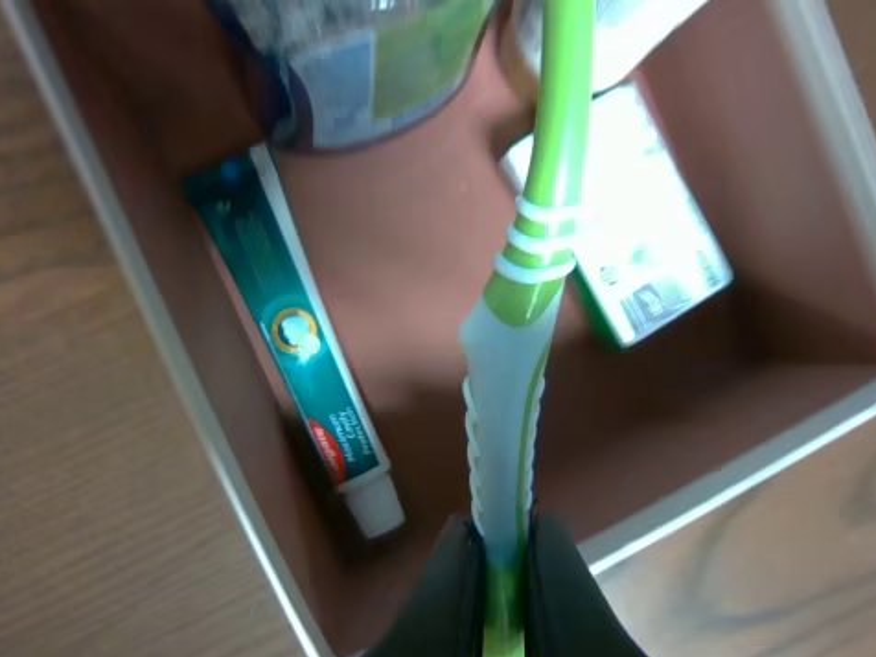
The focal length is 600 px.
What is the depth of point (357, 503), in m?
0.214
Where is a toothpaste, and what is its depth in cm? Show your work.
Pixel: (234, 192)
Edge pixels: (222, 163), (402, 522)
Apparent span = sqrt((402 - 222)**2 + (522 - 163)**2) = 402 px
Physical span ~ 14.5 cm
Depth = focal length * physical span / apparent span = 600 * 14.5 / 402 = 21.6 cm
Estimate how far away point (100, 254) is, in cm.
21.1
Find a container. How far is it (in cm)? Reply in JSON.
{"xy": [680, 416], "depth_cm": 24.0}
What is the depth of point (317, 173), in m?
0.225
